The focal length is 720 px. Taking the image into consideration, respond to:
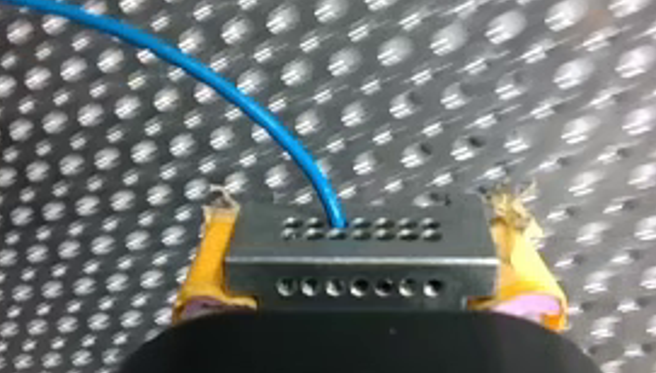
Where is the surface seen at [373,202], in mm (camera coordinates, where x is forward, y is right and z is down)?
(291, 19, 6)

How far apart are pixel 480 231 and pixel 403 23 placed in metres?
0.157

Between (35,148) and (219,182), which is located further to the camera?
(35,148)

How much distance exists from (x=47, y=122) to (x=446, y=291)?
26.2 centimetres

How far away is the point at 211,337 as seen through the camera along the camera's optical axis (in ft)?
0.279

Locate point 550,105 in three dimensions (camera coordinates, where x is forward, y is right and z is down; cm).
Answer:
(25.3, 7.9, -2.9)

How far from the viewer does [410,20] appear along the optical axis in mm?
257

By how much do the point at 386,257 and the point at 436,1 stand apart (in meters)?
0.163

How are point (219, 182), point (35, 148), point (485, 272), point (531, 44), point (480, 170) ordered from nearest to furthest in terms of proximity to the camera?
1. point (485, 272)
2. point (531, 44)
3. point (480, 170)
4. point (219, 182)
5. point (35, 148)

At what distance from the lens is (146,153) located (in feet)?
1.038

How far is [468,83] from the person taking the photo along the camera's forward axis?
0.852 ft

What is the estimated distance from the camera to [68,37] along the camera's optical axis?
308mm

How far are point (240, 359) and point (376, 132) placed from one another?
20.3 cm

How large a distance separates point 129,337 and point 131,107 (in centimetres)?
12.4

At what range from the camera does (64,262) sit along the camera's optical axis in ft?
1.185

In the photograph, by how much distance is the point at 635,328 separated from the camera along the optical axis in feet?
0.903

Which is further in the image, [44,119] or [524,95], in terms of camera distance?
[44,119]

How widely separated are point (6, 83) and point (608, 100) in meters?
0.253

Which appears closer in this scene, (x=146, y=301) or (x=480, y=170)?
(x=480, y=170)

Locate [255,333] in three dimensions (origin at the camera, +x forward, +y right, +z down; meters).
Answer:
(0.086, -0.009, 0.017)

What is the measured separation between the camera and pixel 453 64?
0.258 metres

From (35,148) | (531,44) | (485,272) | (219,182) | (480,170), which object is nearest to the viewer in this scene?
(485,272)

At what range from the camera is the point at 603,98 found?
0.246 metres
